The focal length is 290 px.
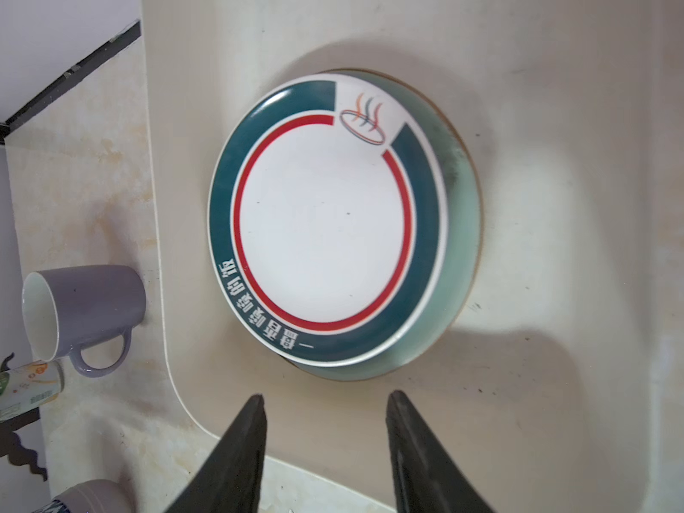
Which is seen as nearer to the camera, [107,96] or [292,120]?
[292,120]

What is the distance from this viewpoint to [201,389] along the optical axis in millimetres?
218

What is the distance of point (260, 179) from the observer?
0.220 m

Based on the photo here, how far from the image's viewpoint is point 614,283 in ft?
0.521

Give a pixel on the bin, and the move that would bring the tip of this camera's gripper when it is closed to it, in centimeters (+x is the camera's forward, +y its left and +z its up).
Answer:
(549, 222), offset (7.1, -12.2, 6.5)

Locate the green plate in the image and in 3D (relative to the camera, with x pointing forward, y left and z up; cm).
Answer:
[455, 275], at (17.0, -6.5, -1.0)

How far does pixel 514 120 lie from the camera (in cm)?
16.8

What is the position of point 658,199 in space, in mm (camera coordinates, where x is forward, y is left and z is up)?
(148, -154, 27)

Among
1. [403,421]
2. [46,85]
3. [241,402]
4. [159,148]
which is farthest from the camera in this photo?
[46,85]

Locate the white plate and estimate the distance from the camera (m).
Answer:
(326, 213), 0.203 m

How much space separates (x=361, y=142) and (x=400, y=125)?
0.027 metres

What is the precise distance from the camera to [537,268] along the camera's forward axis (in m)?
0.172

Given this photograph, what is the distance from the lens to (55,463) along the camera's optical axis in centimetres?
51.0

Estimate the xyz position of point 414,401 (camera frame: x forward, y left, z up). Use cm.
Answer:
(21.3, -5.1, -9.6)

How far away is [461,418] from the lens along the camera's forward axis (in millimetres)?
200

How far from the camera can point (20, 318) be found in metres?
0.535

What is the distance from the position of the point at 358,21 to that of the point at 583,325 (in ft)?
0.754

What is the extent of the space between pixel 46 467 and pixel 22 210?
17.89 inches

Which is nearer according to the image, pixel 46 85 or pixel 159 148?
pixel 159 148

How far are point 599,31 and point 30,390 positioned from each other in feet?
2.395
